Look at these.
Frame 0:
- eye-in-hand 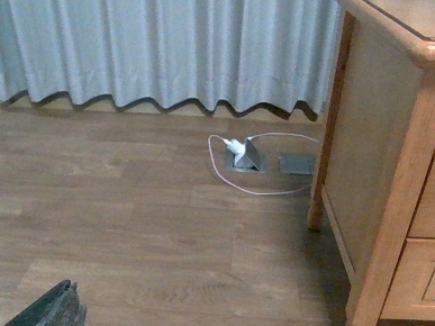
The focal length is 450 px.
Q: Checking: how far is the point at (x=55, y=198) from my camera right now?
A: 1.12 m.
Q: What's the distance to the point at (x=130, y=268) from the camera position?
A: 0.91 m.
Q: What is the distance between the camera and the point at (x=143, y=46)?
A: 1.54 m.
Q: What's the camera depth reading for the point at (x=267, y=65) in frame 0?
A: 1.58 m.
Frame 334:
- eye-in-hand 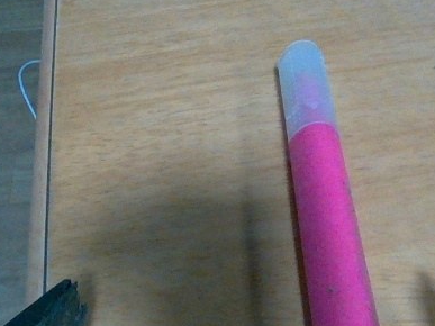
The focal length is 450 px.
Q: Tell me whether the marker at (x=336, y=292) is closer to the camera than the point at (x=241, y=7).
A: Yep.
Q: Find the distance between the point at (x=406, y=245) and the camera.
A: 0.12 m.
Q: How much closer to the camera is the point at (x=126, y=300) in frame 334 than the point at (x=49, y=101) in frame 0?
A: 1.56 m.
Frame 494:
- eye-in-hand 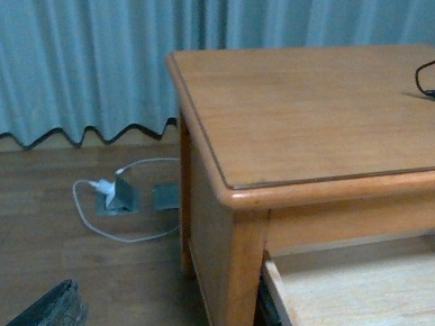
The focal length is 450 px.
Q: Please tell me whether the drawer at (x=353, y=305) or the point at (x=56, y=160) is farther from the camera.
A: The point at (x=56, y=160).
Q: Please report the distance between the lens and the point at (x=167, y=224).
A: 1.19 m.
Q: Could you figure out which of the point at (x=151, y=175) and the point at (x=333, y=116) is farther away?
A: The point at (x=151, y=175).
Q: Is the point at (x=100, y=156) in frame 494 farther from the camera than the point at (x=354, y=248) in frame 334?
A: Yep.
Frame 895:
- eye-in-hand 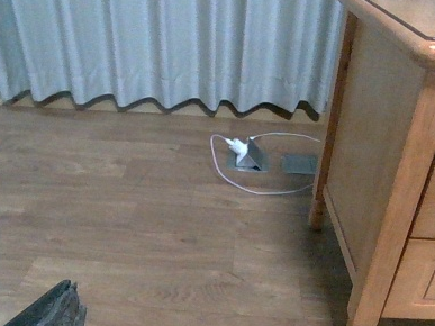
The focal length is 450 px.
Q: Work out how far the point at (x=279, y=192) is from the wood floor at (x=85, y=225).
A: 0.50 m.
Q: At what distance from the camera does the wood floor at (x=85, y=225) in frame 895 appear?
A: 1.03 m.
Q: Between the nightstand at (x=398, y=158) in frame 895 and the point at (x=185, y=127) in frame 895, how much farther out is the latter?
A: 1.01 m.
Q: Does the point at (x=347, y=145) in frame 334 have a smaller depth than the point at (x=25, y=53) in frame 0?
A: Yep.
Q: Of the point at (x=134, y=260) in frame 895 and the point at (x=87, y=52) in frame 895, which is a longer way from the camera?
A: The point at (x=87, y=52) in frame 895.
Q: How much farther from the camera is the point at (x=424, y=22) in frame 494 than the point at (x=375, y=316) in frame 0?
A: 0.82 m.
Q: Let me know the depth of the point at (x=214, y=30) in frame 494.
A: 1.43 m.
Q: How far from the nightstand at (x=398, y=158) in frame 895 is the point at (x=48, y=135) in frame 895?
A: 1.19 m.
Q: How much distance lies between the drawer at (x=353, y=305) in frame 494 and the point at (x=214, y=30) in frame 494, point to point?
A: 1.06 m.
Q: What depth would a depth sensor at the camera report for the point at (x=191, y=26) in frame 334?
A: 0.19 m.
